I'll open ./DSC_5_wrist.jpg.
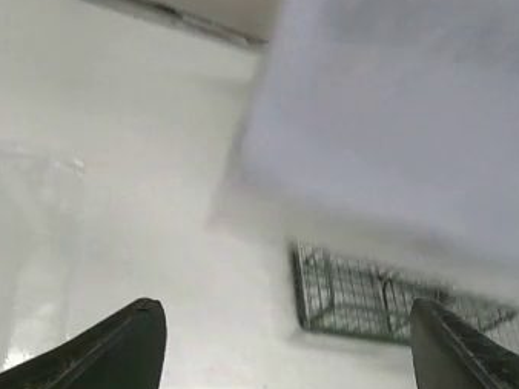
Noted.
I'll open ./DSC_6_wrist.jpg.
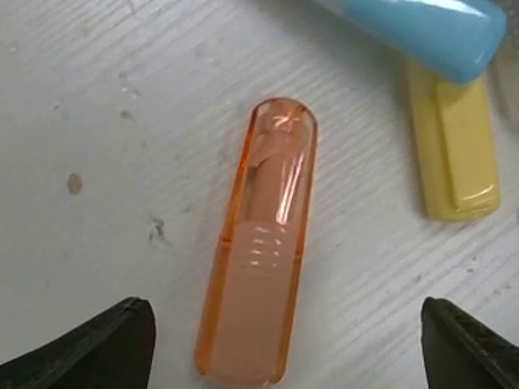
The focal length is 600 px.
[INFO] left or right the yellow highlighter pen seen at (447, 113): right
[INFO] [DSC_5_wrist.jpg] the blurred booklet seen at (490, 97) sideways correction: right by 8.1 centimetres
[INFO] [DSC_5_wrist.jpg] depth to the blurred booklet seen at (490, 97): 24.8 centimetres
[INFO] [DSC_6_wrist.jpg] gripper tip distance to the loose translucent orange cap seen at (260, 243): 3.0 centimetres
